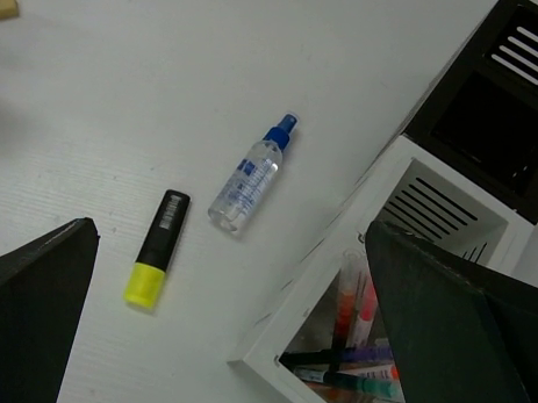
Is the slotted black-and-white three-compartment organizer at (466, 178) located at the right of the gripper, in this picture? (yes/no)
yes
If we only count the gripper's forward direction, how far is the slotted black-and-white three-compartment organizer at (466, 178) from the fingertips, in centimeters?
about 11.6 centimeters
